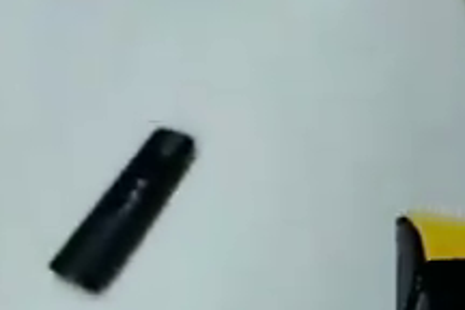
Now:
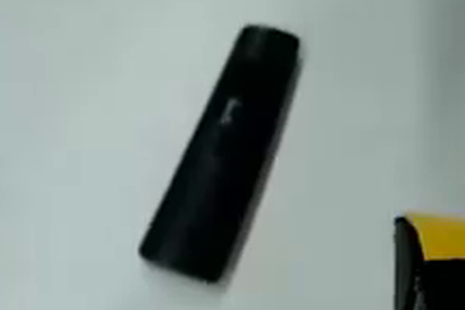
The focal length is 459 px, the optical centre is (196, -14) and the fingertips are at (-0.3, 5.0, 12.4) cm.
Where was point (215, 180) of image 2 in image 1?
[121, 227]
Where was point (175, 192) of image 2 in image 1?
[88, 233]
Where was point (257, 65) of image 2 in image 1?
[165, 159]
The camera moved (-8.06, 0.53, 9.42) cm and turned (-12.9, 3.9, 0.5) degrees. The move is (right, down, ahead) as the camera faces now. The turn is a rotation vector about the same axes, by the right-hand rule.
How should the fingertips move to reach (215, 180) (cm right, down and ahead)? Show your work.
In image 1: (121, 227)
Lens distortion: too large to triangulate
Estimated depth ≈ 20.1 cm
Right of the camera ≈ 0.9 cm
Down from the camera ≈ 9.0 cm
Offset = (right, down, depth) − fingertips = (0.9, 9.0, 20.1) − (-0.3, 5.0, 12.4) = (1.2, 4.0, 7.7) cm
Is that point where the fingertips would close? no
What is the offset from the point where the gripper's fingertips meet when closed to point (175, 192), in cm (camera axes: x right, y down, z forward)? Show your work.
In image 1: (88, 233)
Lens distortion: too large to triangulate
Estimated depth ≈ 19.7 cm
Right of the camera ≈ -1.0 cm
Down from the camera ≈ 9.5 cm
Offset = (right, down, depth) − fingertips = (-1.0, 9.5, 19.7) − (-0.3, 5.0, 12.4) = (-0.7, 4.5, 7.3) cm
Is that point where the fingertips would close? no
